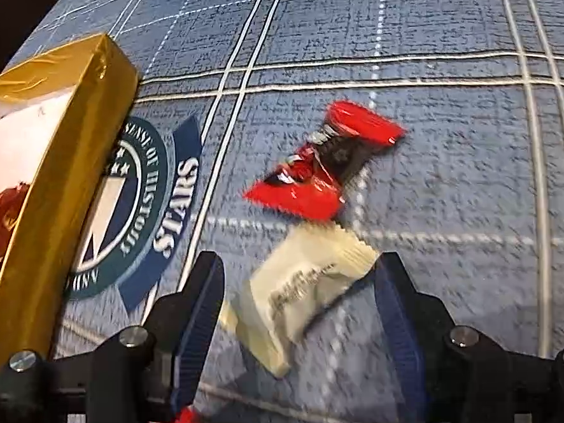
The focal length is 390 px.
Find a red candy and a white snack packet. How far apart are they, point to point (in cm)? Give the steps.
Red candy: at (304, 187), depth ≈ 14.0 cm
White snack packet: at (319, 259), depth ≈ 12.5 cm
Gap in the image plane ≈ 2.3 cm
Depth gap = 14.0 - 12.5 = 1.5 cm
Distance = √(gap in the image plane² + depth gap²) = √(2.3² + 1.5²) = 2.7 cm
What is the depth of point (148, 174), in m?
0.20
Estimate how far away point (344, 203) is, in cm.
15.1
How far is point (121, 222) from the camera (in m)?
0.19
